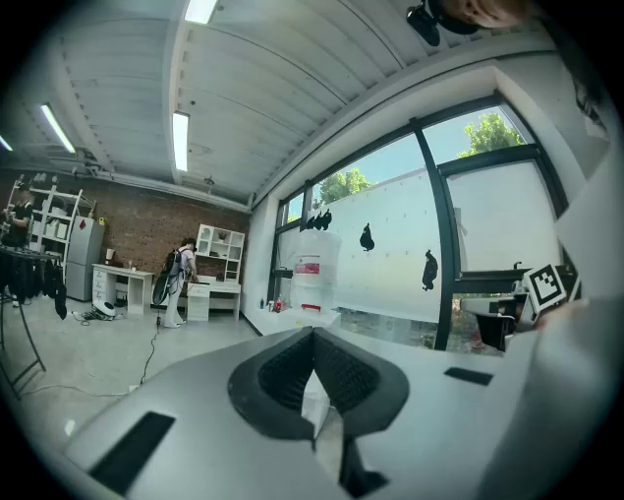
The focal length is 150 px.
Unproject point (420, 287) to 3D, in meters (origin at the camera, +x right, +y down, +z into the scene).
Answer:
(0.804, 0.280, 0.945)

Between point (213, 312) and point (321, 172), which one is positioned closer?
point (321, 172)

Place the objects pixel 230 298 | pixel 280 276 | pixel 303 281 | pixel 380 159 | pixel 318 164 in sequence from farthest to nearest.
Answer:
pixel 230 298
pixel 280 276
pixel 318 164
pixel 380 159
pixel 303 281

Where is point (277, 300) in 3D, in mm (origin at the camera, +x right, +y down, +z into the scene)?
(-602, 890, 2482)

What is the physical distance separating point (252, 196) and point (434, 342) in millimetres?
4110

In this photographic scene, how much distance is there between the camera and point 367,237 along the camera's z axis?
1394 mm

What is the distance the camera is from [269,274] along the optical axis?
110.74 inches

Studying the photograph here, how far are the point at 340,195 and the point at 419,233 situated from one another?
1079 mm

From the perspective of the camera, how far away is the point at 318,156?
5.832 feet

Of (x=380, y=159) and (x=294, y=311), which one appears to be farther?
(x=380, y=159)

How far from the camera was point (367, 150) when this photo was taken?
1.50 metres

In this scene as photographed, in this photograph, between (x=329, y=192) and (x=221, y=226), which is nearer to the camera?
(x=329, y=192)

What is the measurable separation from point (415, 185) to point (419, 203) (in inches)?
6.92

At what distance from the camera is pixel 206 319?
91.21 inches

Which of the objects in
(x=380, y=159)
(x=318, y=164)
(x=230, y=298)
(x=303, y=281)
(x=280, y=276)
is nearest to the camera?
(x=303, y=281)

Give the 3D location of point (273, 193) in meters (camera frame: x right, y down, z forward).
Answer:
(-0.777, -1.154, 2.856)

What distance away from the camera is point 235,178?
9.212 feet

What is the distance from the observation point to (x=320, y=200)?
6.940 ft

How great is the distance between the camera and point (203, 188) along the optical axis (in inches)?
118.17

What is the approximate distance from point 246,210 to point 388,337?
3841 millimetres

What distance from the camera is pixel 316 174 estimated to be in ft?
7.16

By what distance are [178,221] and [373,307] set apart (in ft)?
13.27

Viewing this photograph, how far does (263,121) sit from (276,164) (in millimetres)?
900
